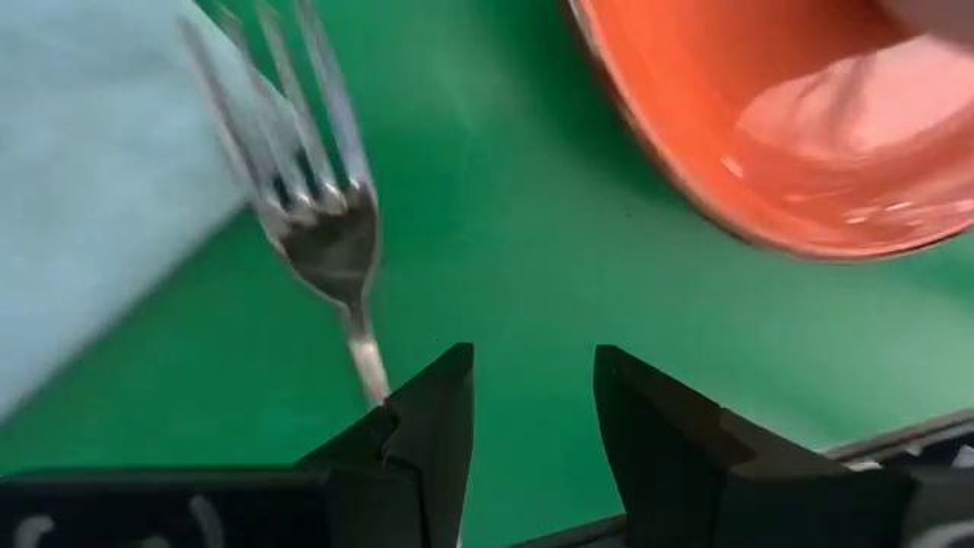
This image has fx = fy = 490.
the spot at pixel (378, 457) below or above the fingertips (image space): below
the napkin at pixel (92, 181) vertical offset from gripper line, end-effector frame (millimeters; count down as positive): -39
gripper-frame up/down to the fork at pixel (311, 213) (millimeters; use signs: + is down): -28
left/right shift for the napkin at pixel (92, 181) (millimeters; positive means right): -94
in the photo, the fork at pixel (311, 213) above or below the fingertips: above
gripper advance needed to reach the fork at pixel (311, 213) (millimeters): 25
